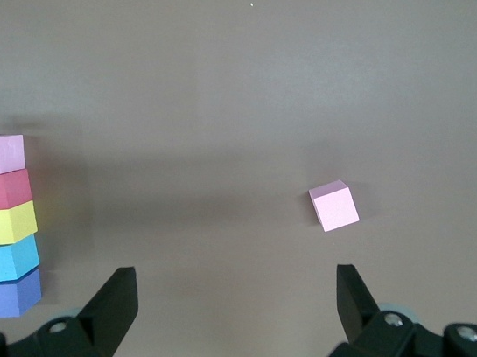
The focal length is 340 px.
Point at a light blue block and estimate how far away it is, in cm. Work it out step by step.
Position in the image: (7, 262)
Edge pixels: (5, 246), (14, 279)
Size in the image = √((14 − 5)² + (279 − 246)²) = 34 px
Actual size ≈ 5.9 cm
Distance from the camera = focal length × actual size ÷ size in the image = 340 × 5.9 ÷ 34 = 59.0 cm
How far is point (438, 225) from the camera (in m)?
0.62
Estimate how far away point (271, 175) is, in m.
0.61
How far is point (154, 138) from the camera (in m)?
0.61
